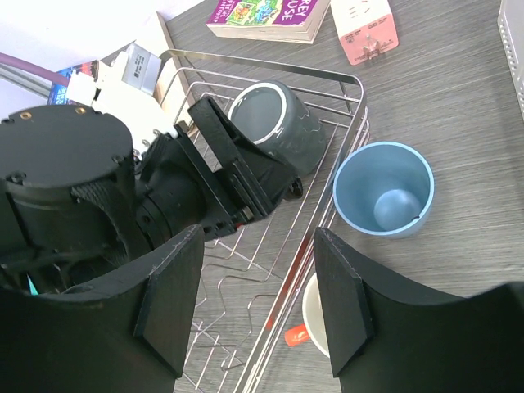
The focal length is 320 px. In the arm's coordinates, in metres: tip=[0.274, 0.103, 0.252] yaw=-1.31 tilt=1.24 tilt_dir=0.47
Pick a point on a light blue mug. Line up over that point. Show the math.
Light blue mug: at (385, 182)
Where the gripper would land: (374, 271)
Gap right in the image ≈ 0.026 m
Gap up in the image ≈ 0.088 m
Image right, in the arm's axes = (cos(yaw), sin(yaw)) = (cos(-1.31), sin(-1.31)) = (0.258, -0.966)
Image up, in the arm's axes = (-sin(yaw), cos(yaw)) = (0.966, 0.258)
Move = gap right × image right + gap up × image up = 0.026 × (0.258, -0.966) + 0.088 × (0.966, 0.258) = (0.092, -0.002) m
New position = tip + move = (0.274, 0.103) + (0.092, -0.002) = (0.366, 0.101) m
Distance to move = √(0.092² + (-0.002)²) = 0.092 m
Lined up before moving (within 0.02 m)? 0.092 ≥ 0.02, so no
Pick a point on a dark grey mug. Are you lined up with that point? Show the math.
Dark grey mug: at (268, 112)
Where the gripper would land: (374, 271)
Gap right in the image ≈ -0.062 m
Gap up in the image ≈ 0.148 m
Image right, in the arm's axes = (cos(yaw), sin(yaw)) = (cos(-1.31), sin(-1.31)) = (0.258, -0.966)
Image up, in the arm's axes = (-sin(yaw), cos(yaw)) = (0.966, 0.258)
Move = gap right × image right + gap up × image up = -0.062 × (0.258, -0.966) + 0.148 × (0.966, 0.258) = (0.127, 0.098) m
New position = tip + move = (0.274, 0.103) + (0.127, 0.098) = (0.401, 0.201) m
Distance to move = √(0.127² + 0.098²) = 0.160 m
Lined up (within 0.02 m)? 0.160 ≥ 0.02, so no
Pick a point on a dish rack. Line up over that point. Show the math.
Dish rack: at (255, 270)
Where the gripper would land: (374, 271)
Gap right in the image ≈ -0.146 m
Gap up in the image ≈ 0.006 m
Image right, in the arm's axes = (cos(yaw), sin(yaw)) = (cos(-1.31), sin(-1.31)) = (0.258, -0.966)
Image up, in the arm's axes = (-sin(yaw), cos(yaw)) = (0.966, 0.258)
Move = gap right × image right + gap up × image up = -0.146 × (0.258, -0.966) + 0.006 × (0.966, 0.258) = (-0.032, 0.143) m
New position = tip + move = (0.274, 0.103) + (-0.032, 0.143) = (0.242, 0.246) m
Distance to move = √((-0.032)² + 0.143²) = 0.147 m
Lined up before moving (within 0.02 m)? 0.147 ≥ 0.02, so no
